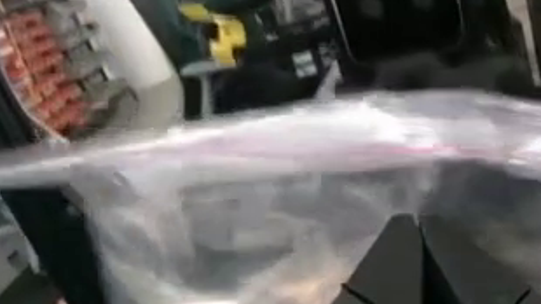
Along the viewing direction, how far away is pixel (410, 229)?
0.096m
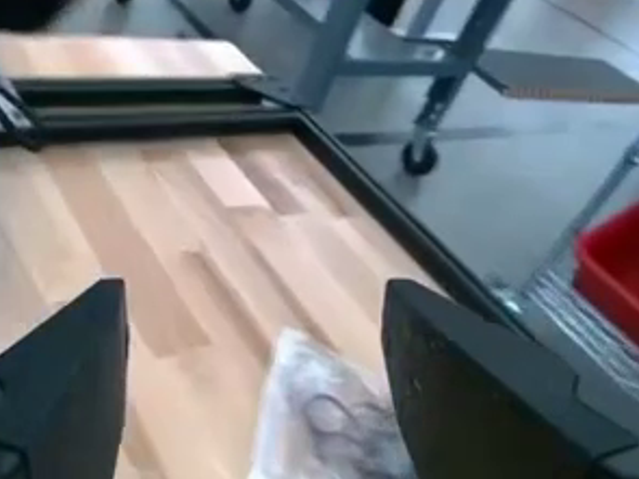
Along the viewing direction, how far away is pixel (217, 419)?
0.412m
